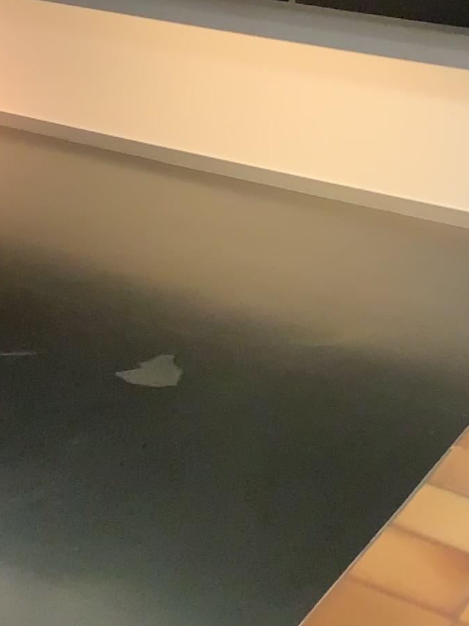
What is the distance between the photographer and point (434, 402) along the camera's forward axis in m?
3.16

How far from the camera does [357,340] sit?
356 centimetres

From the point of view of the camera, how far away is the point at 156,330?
3.51m

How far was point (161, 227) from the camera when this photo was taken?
457 centimetres

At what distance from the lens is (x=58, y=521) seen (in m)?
2.43

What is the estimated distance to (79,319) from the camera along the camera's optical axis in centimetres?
354

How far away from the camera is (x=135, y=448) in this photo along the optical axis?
2.77 meters

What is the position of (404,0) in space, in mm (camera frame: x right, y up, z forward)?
(712, 1315, 4537)

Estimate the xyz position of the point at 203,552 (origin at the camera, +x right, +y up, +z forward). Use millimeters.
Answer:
(-67, -511, 2357)

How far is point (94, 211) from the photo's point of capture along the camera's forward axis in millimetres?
4691

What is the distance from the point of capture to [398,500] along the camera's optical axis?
8.58 feet

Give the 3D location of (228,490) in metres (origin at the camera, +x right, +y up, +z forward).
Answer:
(-0.01, -0.42, 2.61)
